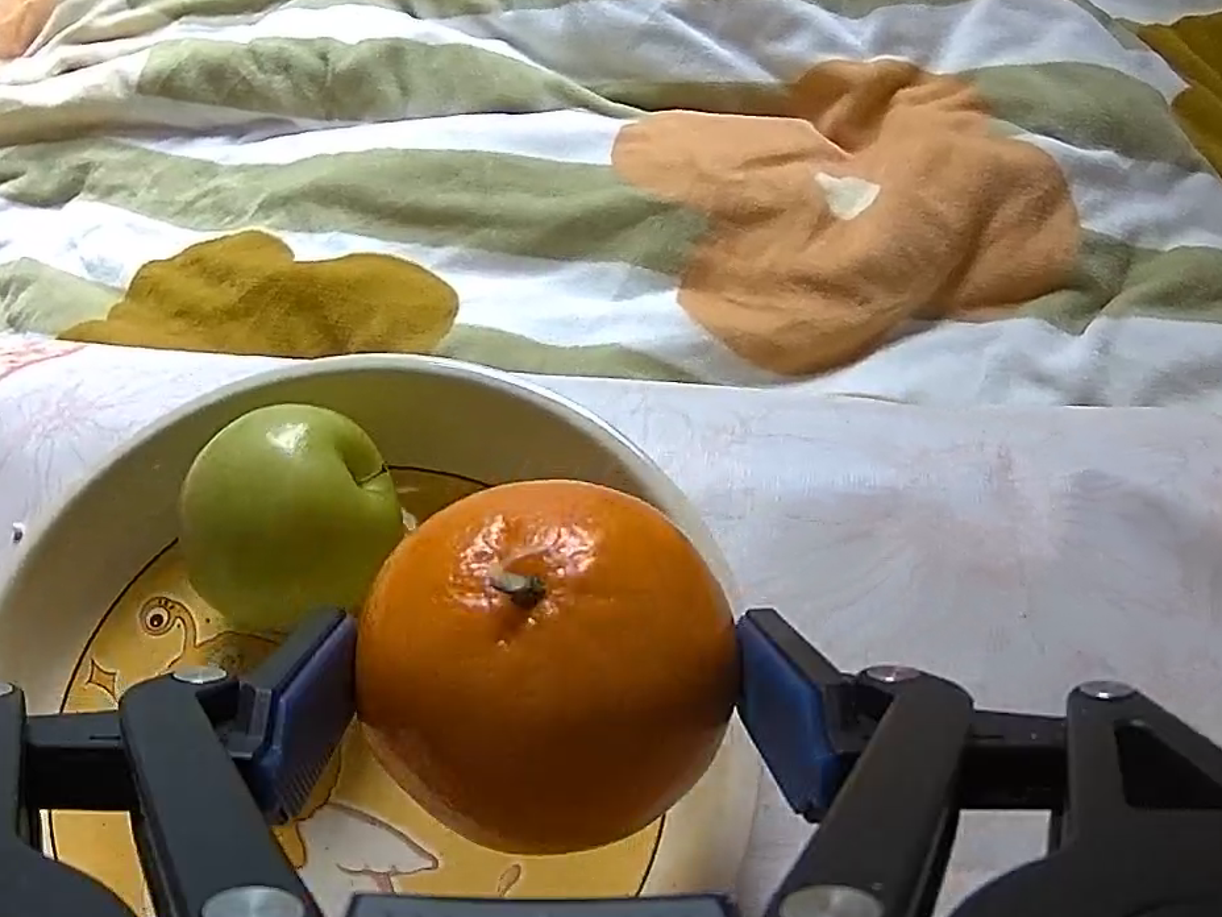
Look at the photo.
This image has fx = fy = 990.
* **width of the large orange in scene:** 2.0 inches
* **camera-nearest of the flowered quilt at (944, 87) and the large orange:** the large orange
